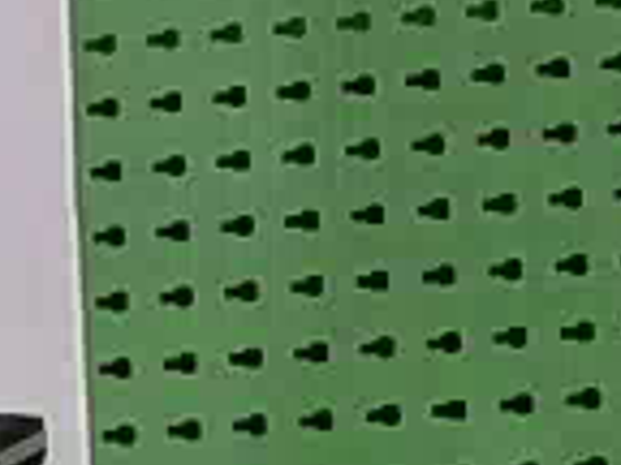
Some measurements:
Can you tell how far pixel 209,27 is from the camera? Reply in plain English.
The distance between the lens and pixel 209,27 is 65.9 cm.

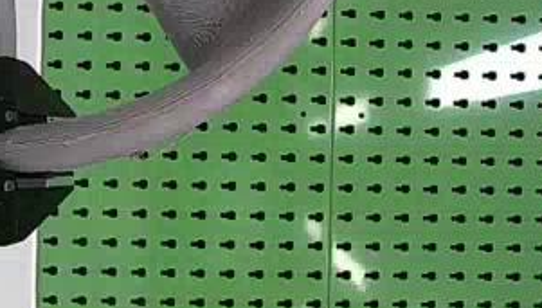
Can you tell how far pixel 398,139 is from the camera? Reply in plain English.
The distance between the lens and pixel 398,139 is 68.9 cm.

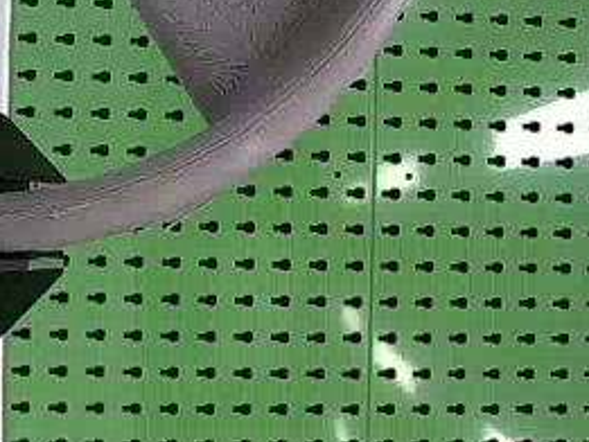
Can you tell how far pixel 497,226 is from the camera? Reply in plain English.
The distance between the lens and pixel 497,226 is 69.9 cm.

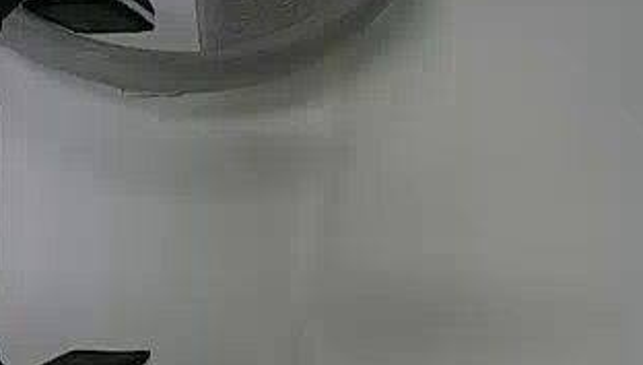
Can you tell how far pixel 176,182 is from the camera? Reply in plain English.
The distance between the lens and pixel 176,182 is 25.9 cm.

